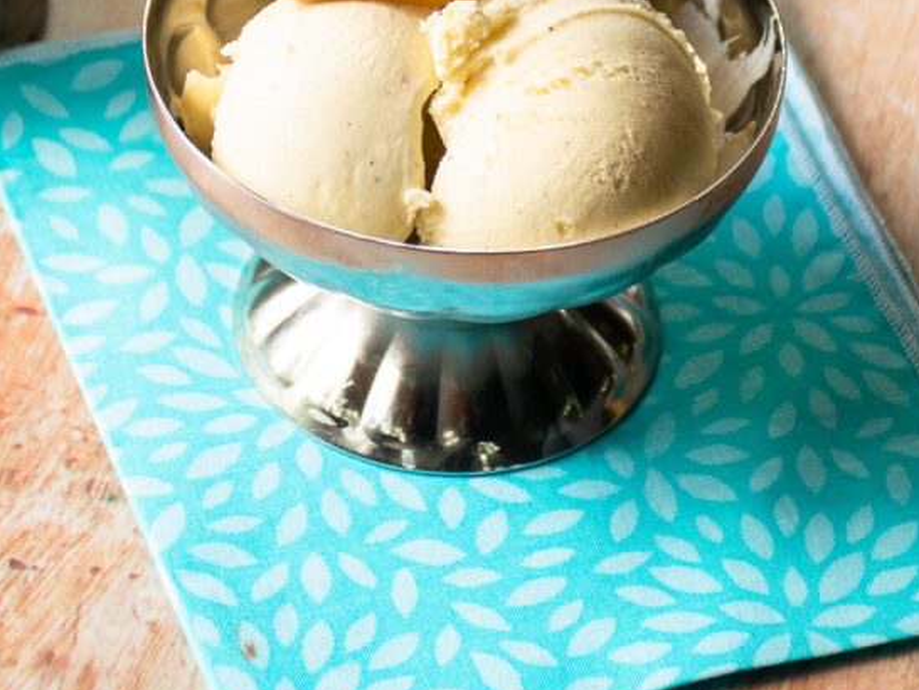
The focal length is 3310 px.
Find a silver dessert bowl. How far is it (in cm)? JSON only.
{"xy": [460, 307], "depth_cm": 49.3}
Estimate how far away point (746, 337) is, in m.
0.540
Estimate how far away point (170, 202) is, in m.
0.561
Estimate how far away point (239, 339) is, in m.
0.537
